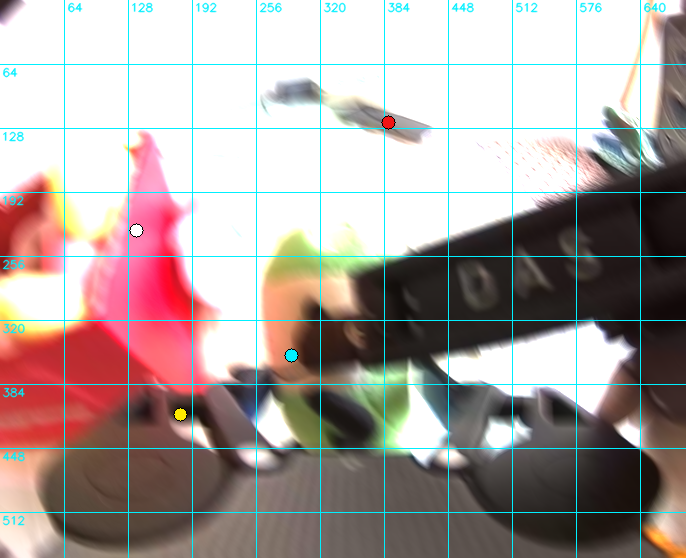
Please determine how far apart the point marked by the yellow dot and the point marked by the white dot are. approx. 12.1 centimeters
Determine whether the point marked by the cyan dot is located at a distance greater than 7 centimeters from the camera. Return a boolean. true
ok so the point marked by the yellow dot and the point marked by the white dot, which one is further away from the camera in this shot the point marked by the white dot
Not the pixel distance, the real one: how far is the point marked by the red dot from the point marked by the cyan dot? approx. 43.7 centimeters
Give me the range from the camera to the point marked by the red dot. approx. 45.1 centimeters
